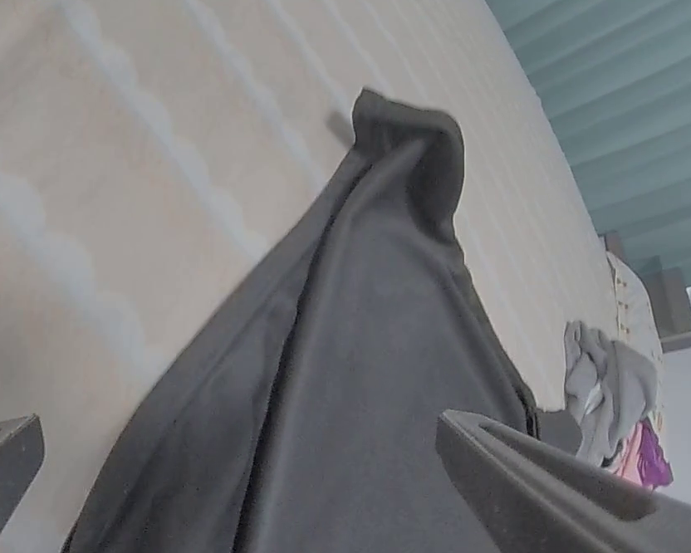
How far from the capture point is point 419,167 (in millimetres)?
283

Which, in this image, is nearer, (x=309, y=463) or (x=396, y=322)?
(x=309, y=463)

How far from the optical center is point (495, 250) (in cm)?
46.9

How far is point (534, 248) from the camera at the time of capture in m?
0.613

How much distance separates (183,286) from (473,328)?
25.8 centimetres

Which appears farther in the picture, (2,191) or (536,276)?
(536,276)

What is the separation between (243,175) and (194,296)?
0.070m

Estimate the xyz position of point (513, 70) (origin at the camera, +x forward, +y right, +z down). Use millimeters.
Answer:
(949, 419, -469)

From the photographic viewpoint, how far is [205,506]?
0.151m

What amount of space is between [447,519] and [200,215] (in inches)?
10.45

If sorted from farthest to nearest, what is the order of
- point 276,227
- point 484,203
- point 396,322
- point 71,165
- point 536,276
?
point 536,276, point 484,203, point 396,322, point 276,227, point 71,165

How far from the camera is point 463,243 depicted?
39.9cm

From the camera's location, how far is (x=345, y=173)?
268 mm

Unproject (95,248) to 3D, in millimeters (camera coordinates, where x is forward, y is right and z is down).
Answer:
(140, -91, -9)

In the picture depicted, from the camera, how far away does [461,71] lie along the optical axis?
0.565 metres

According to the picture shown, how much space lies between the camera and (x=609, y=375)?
616 mm

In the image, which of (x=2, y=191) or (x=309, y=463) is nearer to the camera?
(x=2, y=191)

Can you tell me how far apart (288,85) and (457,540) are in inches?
13.31

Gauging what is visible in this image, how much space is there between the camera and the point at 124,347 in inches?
5.65

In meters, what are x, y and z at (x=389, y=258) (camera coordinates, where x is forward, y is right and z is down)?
(0.284, 0.029, -0.011)

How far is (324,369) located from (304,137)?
0.135 metres

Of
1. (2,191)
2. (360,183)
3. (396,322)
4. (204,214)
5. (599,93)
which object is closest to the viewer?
(2,191)

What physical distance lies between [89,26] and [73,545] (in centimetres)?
20.8
